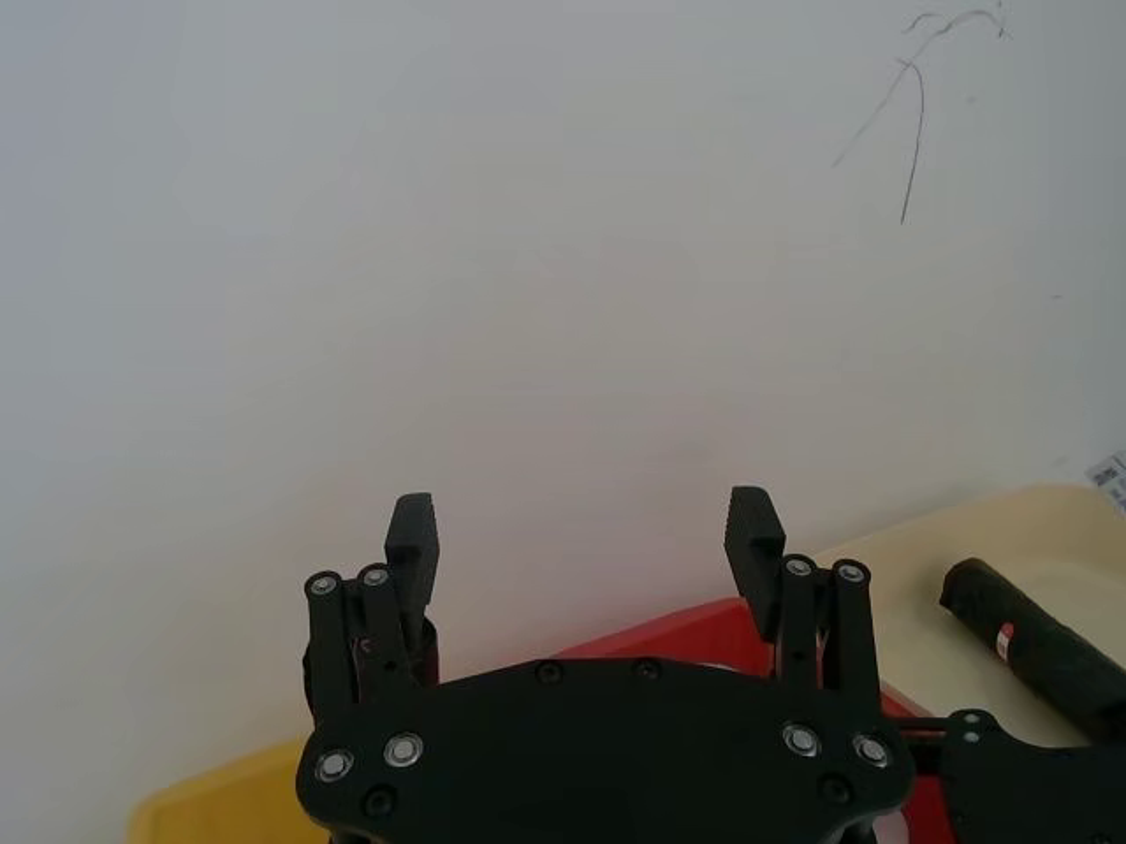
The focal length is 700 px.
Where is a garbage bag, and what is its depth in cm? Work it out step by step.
Pixel: (1038, 642)
Endpoints: (1018, 680), (1064, 624)
Size in pixels = sqrt((1064 - 1018)**2 + (680 - 624)**2) = 72 px
Real size ~ 4.9 cm
Depth = focal length * real size / size in pixels = 700 * 4.9 / 72 = 47.6 cm
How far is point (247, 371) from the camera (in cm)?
32.1
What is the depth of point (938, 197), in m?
0.490
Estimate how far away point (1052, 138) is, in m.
0.512
